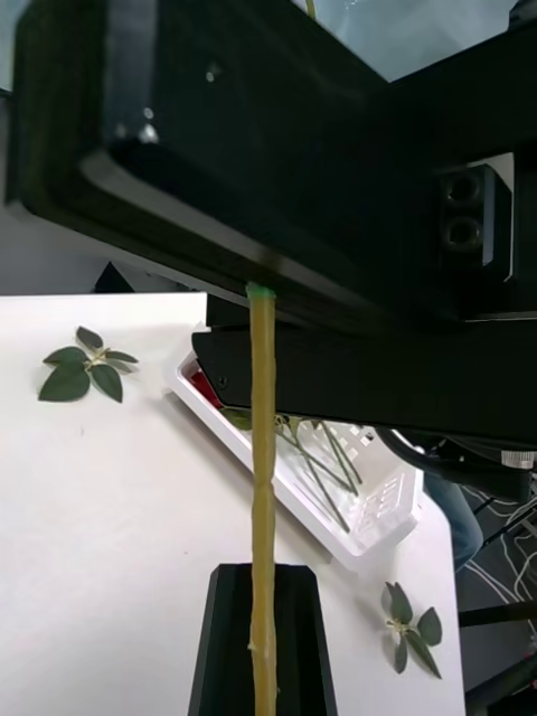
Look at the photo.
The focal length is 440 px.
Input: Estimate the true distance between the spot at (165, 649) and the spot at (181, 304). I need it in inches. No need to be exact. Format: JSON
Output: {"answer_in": 25}
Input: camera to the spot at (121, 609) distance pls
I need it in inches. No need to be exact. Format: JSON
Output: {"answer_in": 13}
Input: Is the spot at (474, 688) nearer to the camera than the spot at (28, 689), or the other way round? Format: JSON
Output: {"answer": "spot at (28, 689)"}
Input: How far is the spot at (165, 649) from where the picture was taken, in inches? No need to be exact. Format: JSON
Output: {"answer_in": 13}
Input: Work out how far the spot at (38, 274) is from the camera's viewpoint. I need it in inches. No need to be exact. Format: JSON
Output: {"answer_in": 83}
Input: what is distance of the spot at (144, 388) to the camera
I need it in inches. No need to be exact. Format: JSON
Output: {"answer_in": 23}
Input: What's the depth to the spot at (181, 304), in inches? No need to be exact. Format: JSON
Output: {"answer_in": 34}
